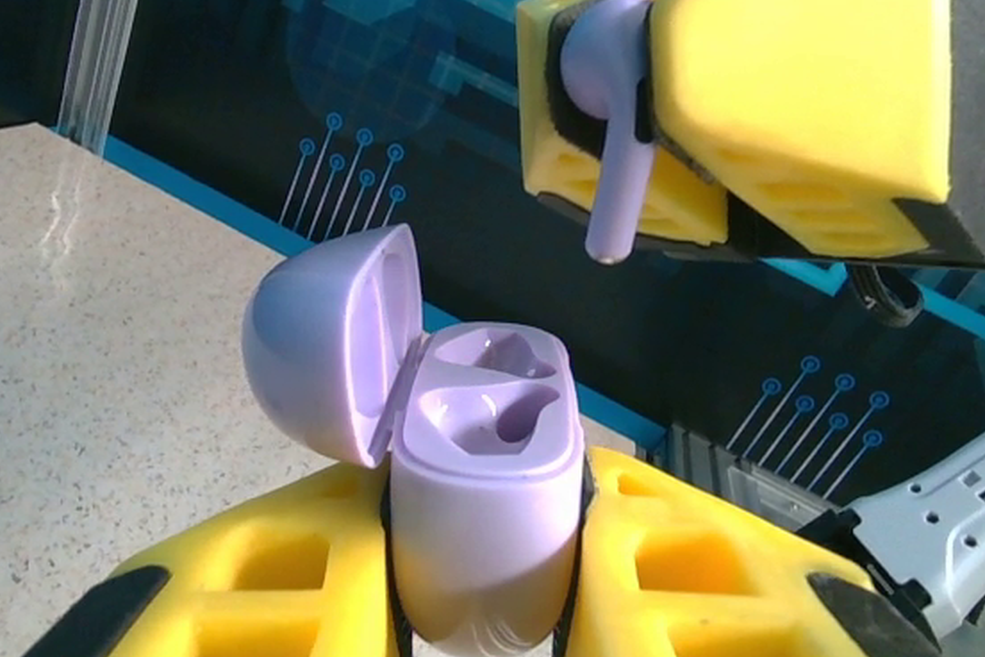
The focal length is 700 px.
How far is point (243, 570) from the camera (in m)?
0.068
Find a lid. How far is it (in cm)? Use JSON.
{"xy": [334, 320], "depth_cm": 7.2}
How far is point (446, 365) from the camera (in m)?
0.086
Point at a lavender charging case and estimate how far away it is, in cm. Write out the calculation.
Position in the image: (471, 402)
Endpoints: (322, 244), (565, 599)
Size in the image = √((565 − 322)² + (599 − 244)²) = 430 px
Physical size ≈ 4.8 cm
Depth = focal length × physical size ÷ size in the image = 700 × 4.8 ÷ 430 = 7.8 cm
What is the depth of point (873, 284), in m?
0.169
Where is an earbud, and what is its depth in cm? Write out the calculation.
Position in the image: (604, 52)
Endpoints: (604, 1), (611, 263)
Size in the image = √((611 − 604)² + (263 − 1)²) = 262 px
Physical size ≈ 3.3 cm
Depth = focal length × physical size ÷ size in the image = 700 × 3.3 ÷ 262 = 8.8 cm
